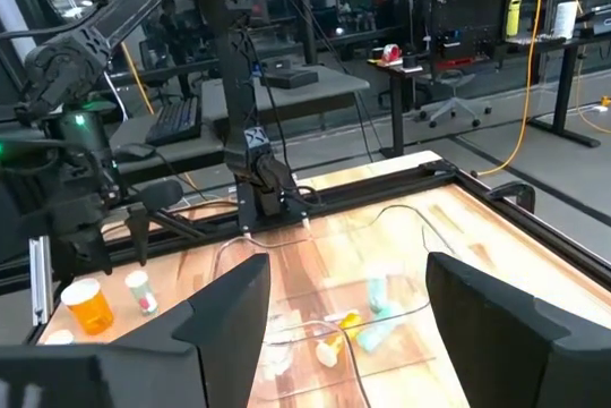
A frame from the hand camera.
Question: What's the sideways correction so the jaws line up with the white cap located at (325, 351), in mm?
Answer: Estimate: 3 mm left.

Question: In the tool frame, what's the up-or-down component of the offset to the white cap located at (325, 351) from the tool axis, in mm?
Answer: Target offset 239 mm down.

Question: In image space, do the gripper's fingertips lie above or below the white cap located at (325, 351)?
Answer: The gripper's fingertips appear above the white cap located at (325, 351) in the photo.

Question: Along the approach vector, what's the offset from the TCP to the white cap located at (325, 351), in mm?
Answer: 227 mm in the pointing direction.

